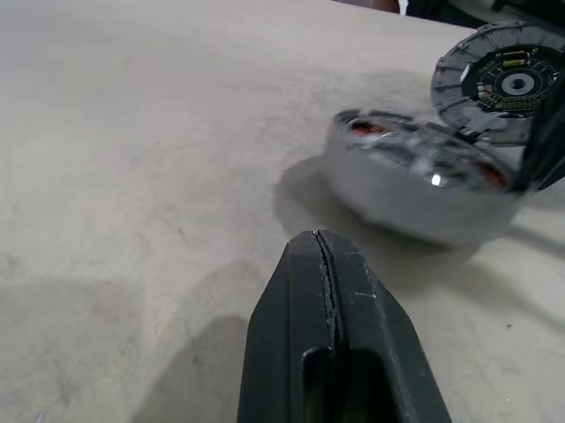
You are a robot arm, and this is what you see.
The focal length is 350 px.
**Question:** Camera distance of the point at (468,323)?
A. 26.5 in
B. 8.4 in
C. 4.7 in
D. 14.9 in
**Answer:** C. 4.7 in

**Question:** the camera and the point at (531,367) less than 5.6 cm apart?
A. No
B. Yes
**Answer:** A. No

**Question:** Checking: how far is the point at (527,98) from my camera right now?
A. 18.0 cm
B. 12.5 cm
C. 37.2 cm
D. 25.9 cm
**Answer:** A. 18.0 cm

